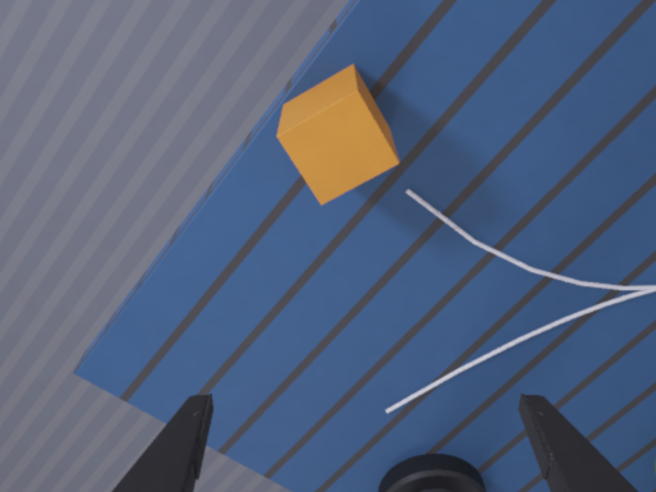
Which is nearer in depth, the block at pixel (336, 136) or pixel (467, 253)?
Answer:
block at pixel (336, 136)
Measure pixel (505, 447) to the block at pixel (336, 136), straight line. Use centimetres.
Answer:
32.2
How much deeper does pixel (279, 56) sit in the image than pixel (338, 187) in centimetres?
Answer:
68.9
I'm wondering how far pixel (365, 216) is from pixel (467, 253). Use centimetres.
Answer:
7.6
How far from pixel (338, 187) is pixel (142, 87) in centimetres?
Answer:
81.1
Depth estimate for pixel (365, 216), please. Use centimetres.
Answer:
43.3
